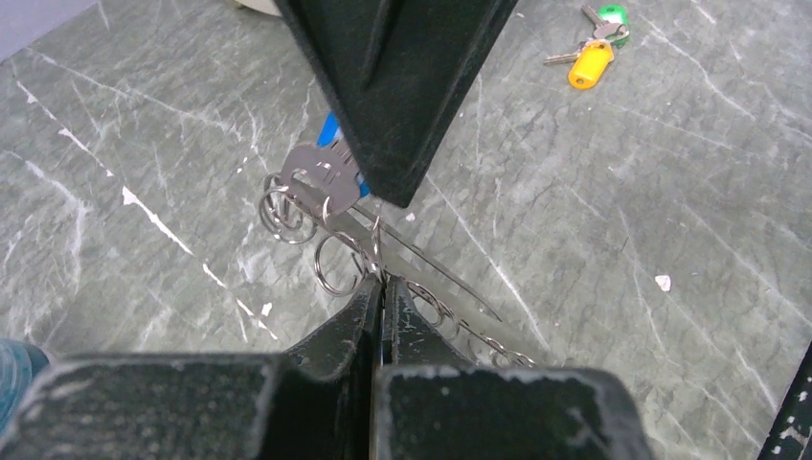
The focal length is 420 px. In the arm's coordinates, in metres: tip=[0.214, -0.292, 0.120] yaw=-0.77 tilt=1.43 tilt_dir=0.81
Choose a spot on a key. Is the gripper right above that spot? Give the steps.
Key: pixel (328, 165)
Spot straight below the gripper: (415, 356)
Gap right in the picture ≈ -0.013 m
Gap up in the picture ≈ 0.022 m
Picture right, in the arm's axes = (cos(yaw), sin(yaw)) = (cos(-0.77), sin(-0.77)) = (0.718, -0.696)
Picture up, in the arm's axes = (-sin(yaw), cos(yaw)) = (0.696, 0.718)
Move = gap right * picture right + gap up * picture up = -0.013 * (0.718, -0.696) + 0.022 * (0.696, 0.718) = (0.006, 0.025) m
Target = tip + move = (0.214, -0.292) + (0.006, 0.025) = (0.220, -0.267) m
Length of the move = sqrt(0.006^2 + 0.025^2) = 0.026 m
Lined up (within 0.02 m)? 0.026 >= 0.02, so no
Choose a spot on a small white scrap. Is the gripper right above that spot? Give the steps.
Small white scrap: pixel (664, 280)
Spot straight below the gripper: (415, 356)
Gap right in the picture ≈ 0.148 m
Gap up in the picture ≈ 0.041 m
Picture right, in the arm's axes = (cos(yaw), sin(yaw)) = (cos(-0.77), sin(-0.77)) = (0.718, -0.696)
Picture up, in the arm's axes = (-sin(yaw), cos(yaw)) = (0.696, 0.718)
Move = gap right * picture right + gap up * picture up = 0.148 * (0.718, -0.696) + 0.041 * (0.696, 0.718) = (0.135, -0.074) m
Target = tip + move = (0.214, -0.292) + (0.135, -0.074) = (0.349, -0.366) m
Length of the move = sqrt(0.135^2 + (-0.074)^2) = 0.154 m
Lined up (within 0.02 m)? 0.154 >= 0.02, so no
